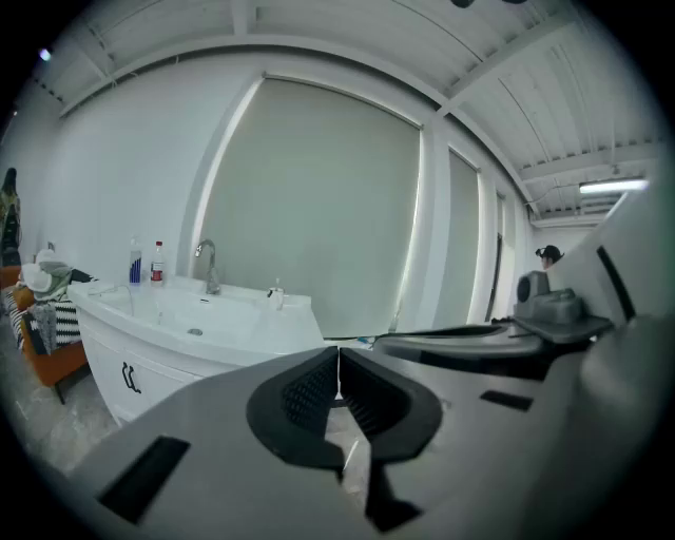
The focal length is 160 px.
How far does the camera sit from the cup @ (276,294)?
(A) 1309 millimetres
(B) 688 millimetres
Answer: B
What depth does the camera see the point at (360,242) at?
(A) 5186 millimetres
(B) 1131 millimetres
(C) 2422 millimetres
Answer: B
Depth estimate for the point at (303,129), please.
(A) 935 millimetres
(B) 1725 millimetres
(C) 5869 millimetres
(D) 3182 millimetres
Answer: A
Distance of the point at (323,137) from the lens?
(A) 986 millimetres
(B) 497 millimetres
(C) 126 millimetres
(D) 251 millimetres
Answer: A
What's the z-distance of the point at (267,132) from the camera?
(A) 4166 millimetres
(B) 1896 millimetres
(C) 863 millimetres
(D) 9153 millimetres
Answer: C
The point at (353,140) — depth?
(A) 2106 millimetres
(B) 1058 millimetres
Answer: B
